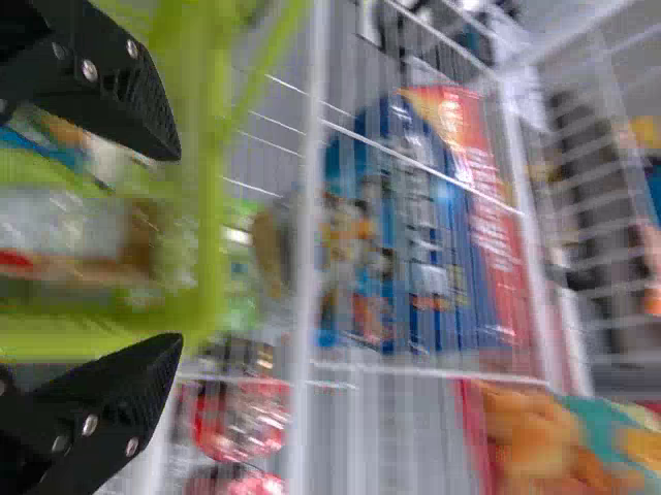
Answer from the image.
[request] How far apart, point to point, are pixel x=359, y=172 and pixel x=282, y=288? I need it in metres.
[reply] About 0.16m, straight-line.
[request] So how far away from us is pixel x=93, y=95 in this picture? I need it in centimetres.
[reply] I'd estimate 12cm.
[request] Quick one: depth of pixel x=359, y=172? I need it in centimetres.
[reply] I'd estimate 43cm.
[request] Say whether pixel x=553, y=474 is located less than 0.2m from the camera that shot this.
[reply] Nope.
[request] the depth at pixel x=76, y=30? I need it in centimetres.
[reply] Looks like 11cm.
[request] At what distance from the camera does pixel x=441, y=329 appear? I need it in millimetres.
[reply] It's roughly 371mm from the lens.
